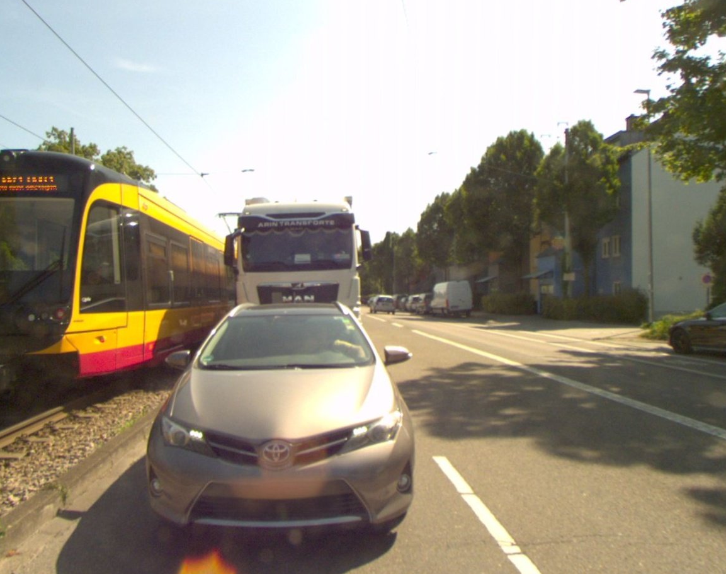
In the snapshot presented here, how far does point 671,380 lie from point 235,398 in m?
9.70

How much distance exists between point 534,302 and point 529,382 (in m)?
31.8

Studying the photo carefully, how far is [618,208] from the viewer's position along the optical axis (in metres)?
32.0

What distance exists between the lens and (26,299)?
592 centimetres

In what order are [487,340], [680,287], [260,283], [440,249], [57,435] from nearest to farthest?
[57,435], [260,283], [487,340], [680,287], [440,249]

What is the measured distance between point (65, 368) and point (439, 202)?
60.1 metres

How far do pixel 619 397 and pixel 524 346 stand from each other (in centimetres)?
927

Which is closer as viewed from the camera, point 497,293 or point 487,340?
point 487,340

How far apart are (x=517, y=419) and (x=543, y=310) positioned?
1334 inches

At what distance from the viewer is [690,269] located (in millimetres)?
33734

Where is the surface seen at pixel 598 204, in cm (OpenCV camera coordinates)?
(1250, -440, 3258)

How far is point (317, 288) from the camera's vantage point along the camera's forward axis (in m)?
10.9

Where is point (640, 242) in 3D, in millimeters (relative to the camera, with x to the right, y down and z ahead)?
(15100, -2401, 33497)

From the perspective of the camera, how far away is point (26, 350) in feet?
19.0

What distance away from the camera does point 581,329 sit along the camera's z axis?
26.7m

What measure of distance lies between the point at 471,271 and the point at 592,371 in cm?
4823

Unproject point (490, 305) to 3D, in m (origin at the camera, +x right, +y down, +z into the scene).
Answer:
(9.61, 1.53, 45.75)

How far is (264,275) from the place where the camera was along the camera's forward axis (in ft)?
35.5

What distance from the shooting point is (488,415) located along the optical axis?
7684mm

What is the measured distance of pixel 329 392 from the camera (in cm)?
412

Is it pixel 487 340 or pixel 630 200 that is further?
pixel 630 200

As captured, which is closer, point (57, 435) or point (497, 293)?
point (57, 435)

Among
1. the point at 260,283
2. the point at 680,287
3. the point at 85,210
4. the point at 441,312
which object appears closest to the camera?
the point at 85,210
